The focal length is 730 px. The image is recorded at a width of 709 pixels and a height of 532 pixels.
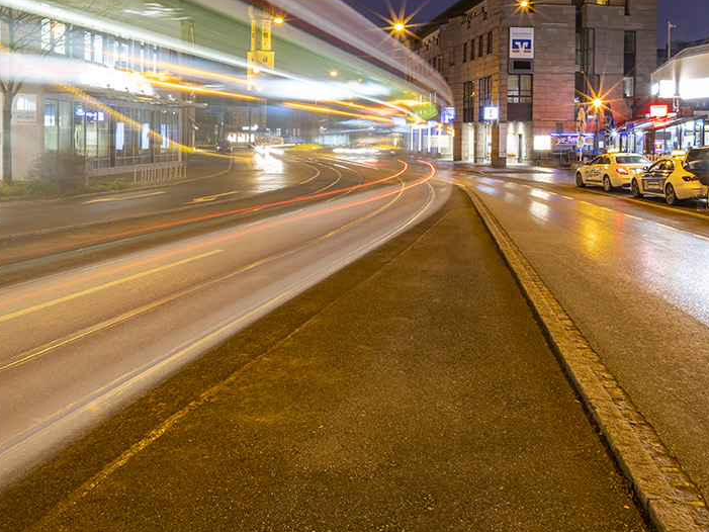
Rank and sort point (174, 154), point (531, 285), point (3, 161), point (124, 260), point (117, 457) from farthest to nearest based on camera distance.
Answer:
point (174, 154) → point (3, 161) → point (124, 260) → point (531, 285) → point (117, 457)

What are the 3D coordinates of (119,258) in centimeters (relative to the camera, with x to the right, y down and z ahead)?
(-393, -17, 1213)

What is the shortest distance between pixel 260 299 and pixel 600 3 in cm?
6039

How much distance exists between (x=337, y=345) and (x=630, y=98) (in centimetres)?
6058

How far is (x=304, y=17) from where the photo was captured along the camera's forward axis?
44.7m

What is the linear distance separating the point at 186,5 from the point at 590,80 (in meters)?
35.6

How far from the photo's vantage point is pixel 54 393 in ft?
18.5

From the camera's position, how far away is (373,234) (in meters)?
15.9

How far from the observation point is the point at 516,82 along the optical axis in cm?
6095

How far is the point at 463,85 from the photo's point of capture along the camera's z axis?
2948 inches

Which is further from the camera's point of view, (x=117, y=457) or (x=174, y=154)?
(x=174, y=154)

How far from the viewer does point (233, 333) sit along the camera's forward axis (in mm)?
7463

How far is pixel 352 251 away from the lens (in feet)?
43.6

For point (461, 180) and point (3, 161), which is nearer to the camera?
point (3, 161)

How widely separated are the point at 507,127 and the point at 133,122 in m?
33.8

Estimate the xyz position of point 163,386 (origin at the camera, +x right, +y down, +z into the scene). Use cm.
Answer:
(-151, 92, 581)

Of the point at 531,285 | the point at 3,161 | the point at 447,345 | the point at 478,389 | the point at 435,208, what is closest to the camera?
the point at 478,389

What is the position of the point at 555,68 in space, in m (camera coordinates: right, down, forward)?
(16.84, -16.75, 59.90)

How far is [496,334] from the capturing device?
7.48 m

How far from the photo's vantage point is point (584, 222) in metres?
18.3

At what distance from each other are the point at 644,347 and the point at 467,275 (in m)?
4.01

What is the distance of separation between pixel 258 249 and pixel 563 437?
30.3ft

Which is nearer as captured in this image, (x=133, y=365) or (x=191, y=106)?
(x=133, y=365)
